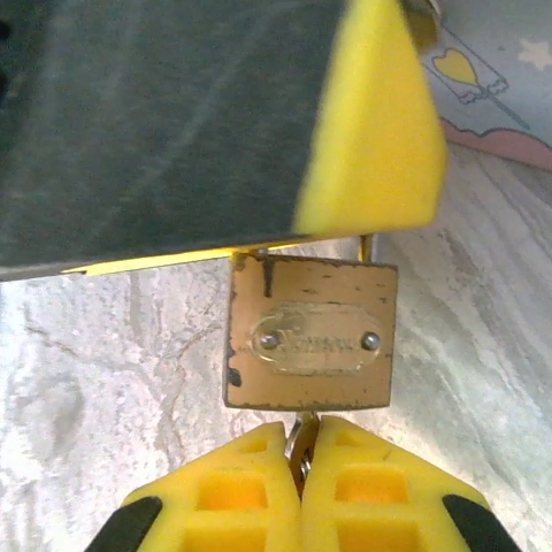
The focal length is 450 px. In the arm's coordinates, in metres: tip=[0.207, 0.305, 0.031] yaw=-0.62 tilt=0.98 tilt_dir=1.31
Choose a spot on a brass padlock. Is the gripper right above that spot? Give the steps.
Brass padlock: pixel (312, 321)
Where the gripper would land: (302, 446)
Error right in the image ≈ 0.014 m
Error up in the image ≈ 0.018 m
Image right, in the arm's axes = (cos(yaw), sin(yaw)) = (cos(-0.62), sin(-0.62)) = (0.814, -0.581)
Image up, in the arm's axes = (-sin(yaw), cos(yaw)) = (0.581, 0.814)
Move = error right × image right + error up × image up = 0.014 × (0.814, -0.581) + 0.018 × (0.581, 0.814) = (0.022, 0.007) m
New position = tip + move = (0.207, 0.305) + (0.022, 0.007) = (0.229, 0.312) m
Distance to move = √(0.022² + 0.007²) = 0.023 m
Lined up (within 0.02 m)? 0.023 ≥ 0.02, so no
